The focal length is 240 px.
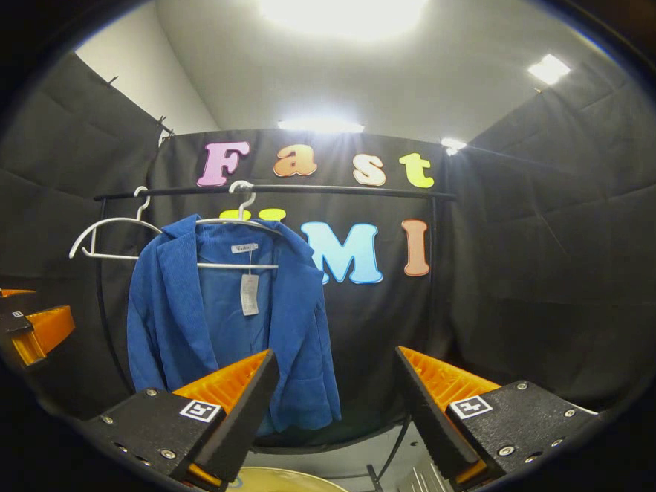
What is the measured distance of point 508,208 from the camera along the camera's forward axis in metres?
0.80

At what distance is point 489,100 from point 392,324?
2.70 m

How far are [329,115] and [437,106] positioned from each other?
1.25 meters

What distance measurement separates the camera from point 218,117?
7.281 ft

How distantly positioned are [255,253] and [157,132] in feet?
4.40

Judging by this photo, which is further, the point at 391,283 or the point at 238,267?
the point at 391,283

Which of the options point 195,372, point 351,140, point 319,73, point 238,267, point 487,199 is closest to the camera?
point 195,372

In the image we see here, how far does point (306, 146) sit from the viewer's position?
1192 mm

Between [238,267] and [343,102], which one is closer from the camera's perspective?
[238,267]

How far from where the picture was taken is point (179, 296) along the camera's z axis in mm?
311

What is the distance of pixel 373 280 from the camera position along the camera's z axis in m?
1.01

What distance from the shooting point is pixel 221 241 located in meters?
0.43

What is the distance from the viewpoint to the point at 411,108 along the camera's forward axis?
2.11m

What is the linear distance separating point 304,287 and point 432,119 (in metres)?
2.81

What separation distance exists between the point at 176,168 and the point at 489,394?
1.45 metres

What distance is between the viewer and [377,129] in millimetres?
2623

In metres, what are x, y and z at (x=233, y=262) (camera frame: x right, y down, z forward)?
(-0.183, 0.037, 0.434)

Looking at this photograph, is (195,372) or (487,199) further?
(487,199)

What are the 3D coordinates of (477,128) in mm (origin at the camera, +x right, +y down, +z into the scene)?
(1885, -1687, 2235)

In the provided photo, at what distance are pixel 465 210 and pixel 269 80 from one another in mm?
2167

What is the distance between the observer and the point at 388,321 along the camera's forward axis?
3.315ft

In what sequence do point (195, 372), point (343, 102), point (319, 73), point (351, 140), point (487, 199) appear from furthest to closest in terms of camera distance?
point (343, 102) > point (319, 73) > point (351, 140) > point (487, 199) > point (195, 372)

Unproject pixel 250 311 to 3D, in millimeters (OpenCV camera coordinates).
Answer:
(-156, 150, 445)
